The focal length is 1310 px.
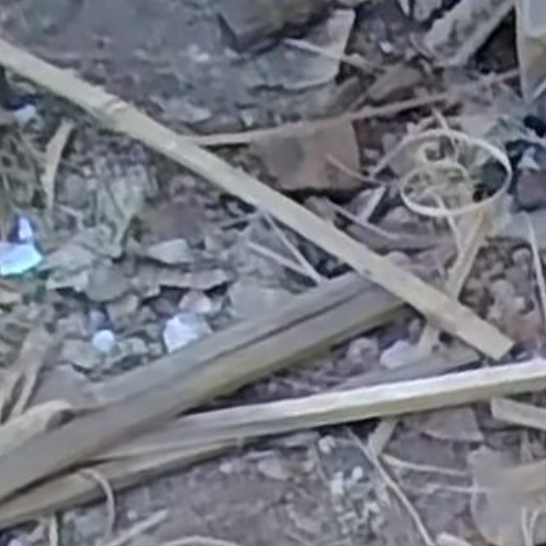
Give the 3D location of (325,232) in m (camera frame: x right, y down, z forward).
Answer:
(0.032, -0.025, 0.793)

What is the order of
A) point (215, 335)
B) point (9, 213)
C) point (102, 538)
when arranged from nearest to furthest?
point (102, 538) < point (215, 335) < point (9, 213)

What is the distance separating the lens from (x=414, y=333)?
761 millimetres

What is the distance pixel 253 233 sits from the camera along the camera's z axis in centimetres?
80.5

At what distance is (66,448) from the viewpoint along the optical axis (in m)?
0.660

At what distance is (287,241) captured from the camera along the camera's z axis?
793mm

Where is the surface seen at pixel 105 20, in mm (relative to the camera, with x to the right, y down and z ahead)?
(-117, -177, 929)

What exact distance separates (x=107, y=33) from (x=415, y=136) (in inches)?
9.01

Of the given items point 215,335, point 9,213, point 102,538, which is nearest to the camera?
point 102,538

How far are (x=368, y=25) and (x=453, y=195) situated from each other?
0.187 m

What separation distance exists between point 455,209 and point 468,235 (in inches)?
0.73

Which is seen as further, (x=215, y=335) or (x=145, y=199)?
(x=145, y=199)

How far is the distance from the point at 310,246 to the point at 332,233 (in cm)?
1.5

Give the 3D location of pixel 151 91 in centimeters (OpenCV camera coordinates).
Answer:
(-8.2, -12.3, 89.3)

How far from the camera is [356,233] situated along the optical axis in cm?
81.1

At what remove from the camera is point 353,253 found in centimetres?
78.1

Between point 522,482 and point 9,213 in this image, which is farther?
point 9,213

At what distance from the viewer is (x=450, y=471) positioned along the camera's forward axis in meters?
0.686

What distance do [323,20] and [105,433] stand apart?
0.395 m

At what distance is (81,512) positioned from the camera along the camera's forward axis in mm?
656

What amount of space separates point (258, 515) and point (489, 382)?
150mm

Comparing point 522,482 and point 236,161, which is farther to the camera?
point 236,161

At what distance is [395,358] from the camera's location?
2.431 ft
